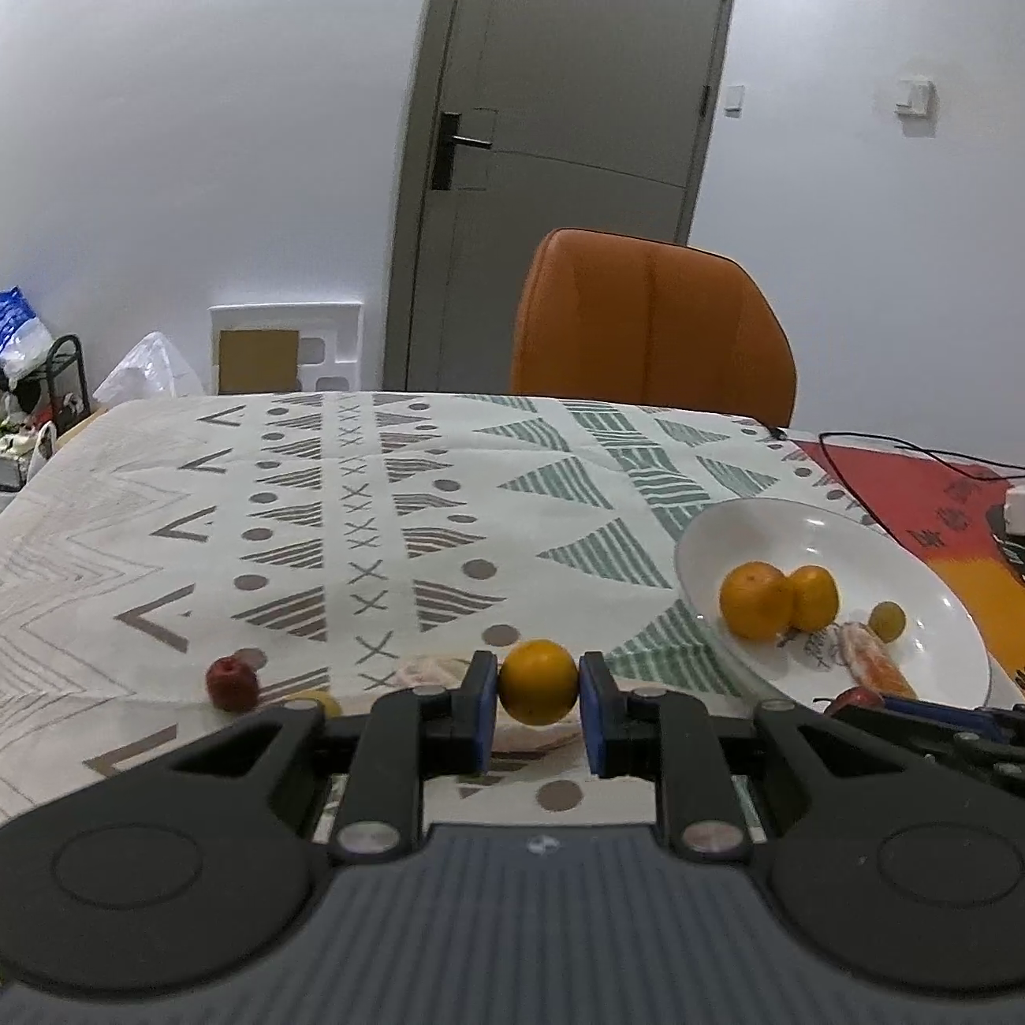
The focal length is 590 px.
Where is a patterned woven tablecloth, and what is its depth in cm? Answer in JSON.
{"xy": [154, 505], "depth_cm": 33.0}
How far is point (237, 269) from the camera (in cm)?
139.9
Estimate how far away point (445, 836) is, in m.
0.06
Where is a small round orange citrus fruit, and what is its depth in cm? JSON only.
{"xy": [538, 683], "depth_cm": 13.3}
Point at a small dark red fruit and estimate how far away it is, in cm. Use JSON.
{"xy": [232, 683], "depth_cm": 21.7}
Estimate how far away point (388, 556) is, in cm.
31.5
